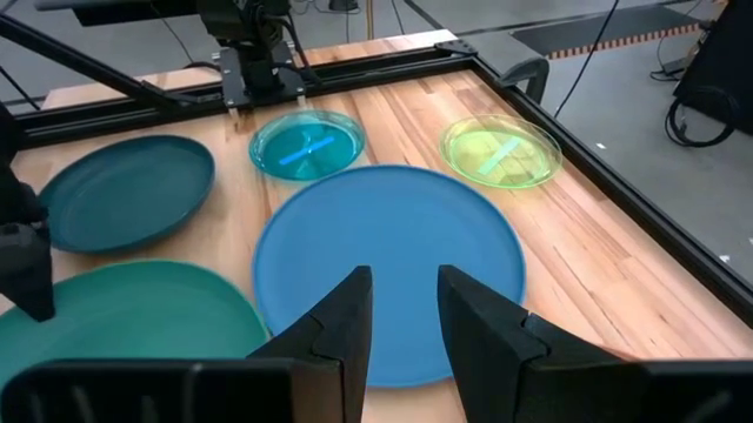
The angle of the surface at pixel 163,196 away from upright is 88°.
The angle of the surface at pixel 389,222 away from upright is 90°.
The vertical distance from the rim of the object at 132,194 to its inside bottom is 2 centimetres.
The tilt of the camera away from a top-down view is 43°.
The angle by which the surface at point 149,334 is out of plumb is 83°.
